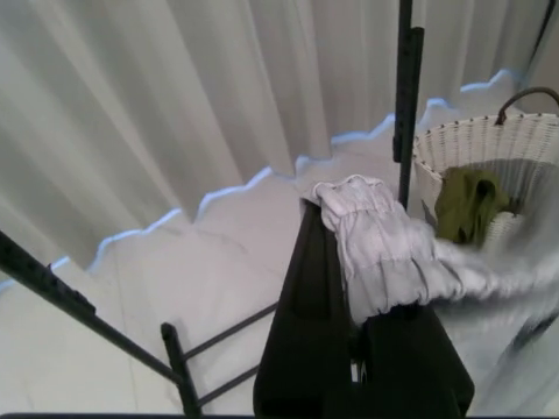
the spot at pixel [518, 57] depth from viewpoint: 62.2 inches
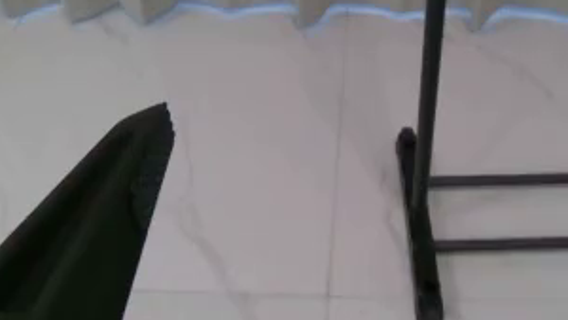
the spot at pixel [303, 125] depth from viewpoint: 48.6 inches
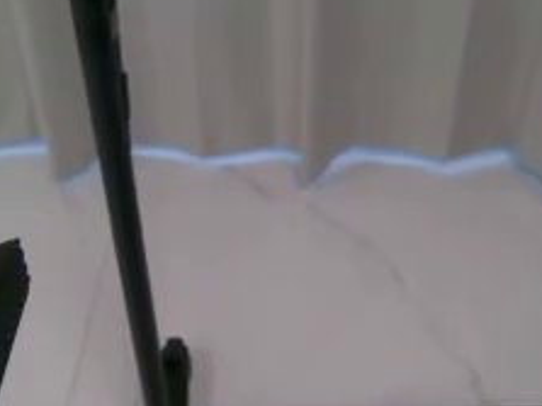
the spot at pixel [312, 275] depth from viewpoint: 46.1 inches
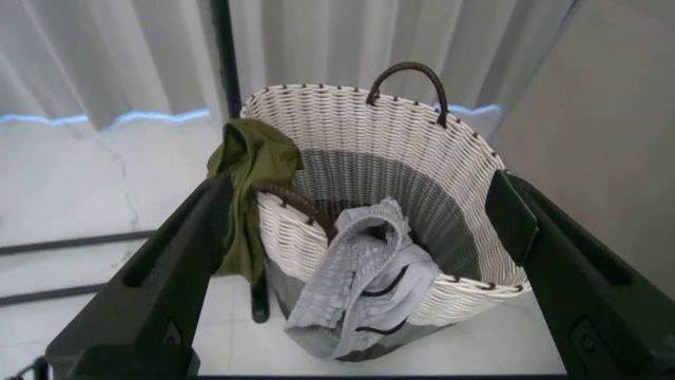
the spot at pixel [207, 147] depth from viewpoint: 46.2 inches
